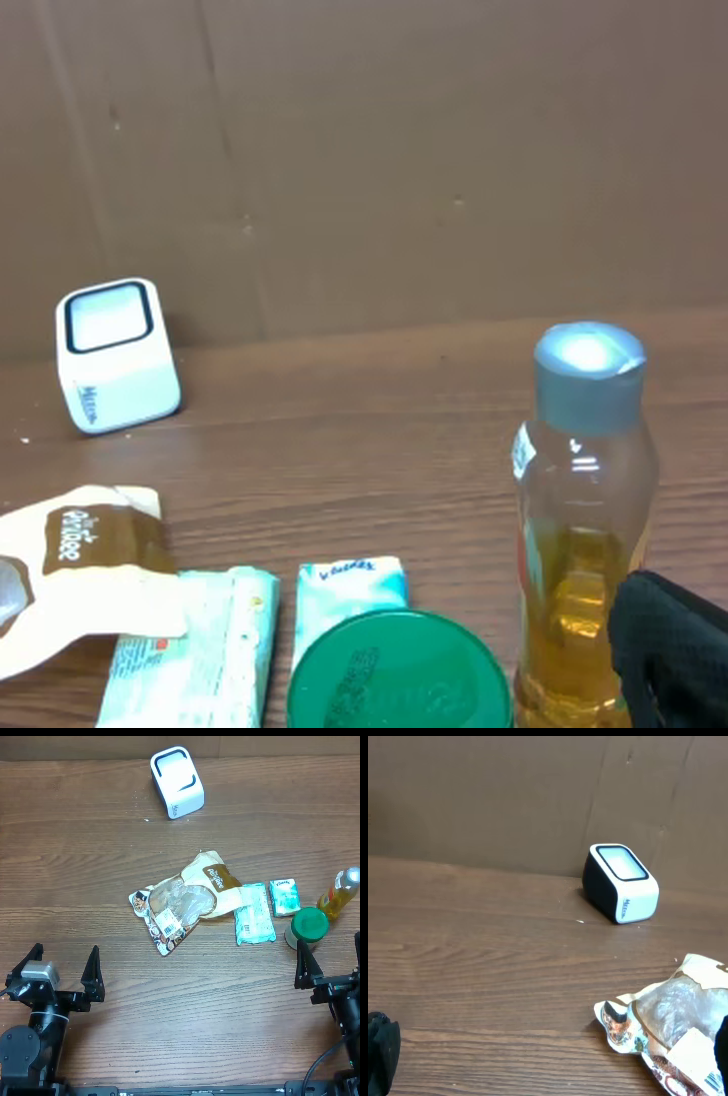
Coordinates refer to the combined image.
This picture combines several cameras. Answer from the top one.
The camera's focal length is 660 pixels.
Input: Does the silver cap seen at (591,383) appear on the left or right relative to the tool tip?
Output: Right, no doubt.
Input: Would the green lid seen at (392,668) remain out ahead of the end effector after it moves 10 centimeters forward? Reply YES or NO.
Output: NO
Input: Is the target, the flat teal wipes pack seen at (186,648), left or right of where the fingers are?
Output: It's left for the flat teal wipes pack seen at (186,648).
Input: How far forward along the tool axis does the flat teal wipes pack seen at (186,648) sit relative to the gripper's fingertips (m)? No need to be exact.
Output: 0.14 meters or so.
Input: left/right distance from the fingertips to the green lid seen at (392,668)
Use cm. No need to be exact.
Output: Maybe 3 centimeters right.
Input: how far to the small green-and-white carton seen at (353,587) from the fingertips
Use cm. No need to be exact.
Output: About 22 centimeters.
